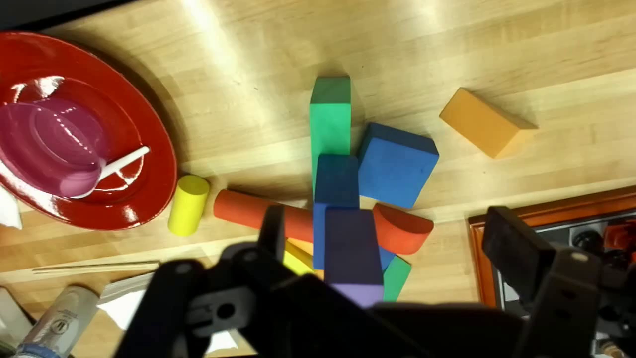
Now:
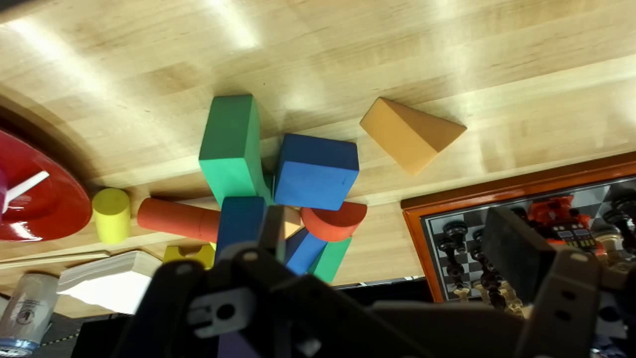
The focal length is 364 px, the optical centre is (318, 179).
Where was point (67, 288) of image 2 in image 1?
[109, 301]
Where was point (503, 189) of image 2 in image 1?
[574, 205]
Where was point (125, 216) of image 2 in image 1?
[202, 203]
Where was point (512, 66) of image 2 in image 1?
[581, 62]
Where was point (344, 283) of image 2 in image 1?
hidden
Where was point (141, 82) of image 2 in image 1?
[261, 58]
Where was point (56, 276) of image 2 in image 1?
[97, 293]
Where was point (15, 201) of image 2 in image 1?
[104, 180]
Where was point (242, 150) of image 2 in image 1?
[348, 100]
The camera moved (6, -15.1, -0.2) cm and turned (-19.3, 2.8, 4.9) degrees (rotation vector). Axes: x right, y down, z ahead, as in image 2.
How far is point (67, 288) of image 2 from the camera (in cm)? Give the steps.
In image 1: (109, 301)
Lens distortion: small
Corrected for the turn = (109, 301) rotated by (19.3, -2.8, -4.9) degrees = (104, 193)
Shift in y = 193 - 288 = -95 px
Pixels from centre = 193 - 179 = 14 px
Depth = (focal length * move down - pixels from centre * move ahead) / shift = (364 * (-15.1) - 14 * (-0.2)) / (-95) = (-5496.4 - (-2.8)) / (-95) = -5493.6 / (-95) = 57.8 cm
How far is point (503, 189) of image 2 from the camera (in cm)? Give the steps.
In image 1: (574, 205)
Lens distortion: small
Corrected for the turn = (574, 205) rotated by (19.3, -2.8, -4.9) degrees = (554, 59)
Shift in y = 59 - 189 = -130 px
Pixels from centre = 59 - 179 = -120 px
Depth = (focal length * move down - pixels from centre * move ahead) / shift = (364 * (-15.1) - (-120) * (-0.2)) / (-130) = (-5496.4 - 24) / (-130) = -5520.4 / (-130) = 42.5 cm
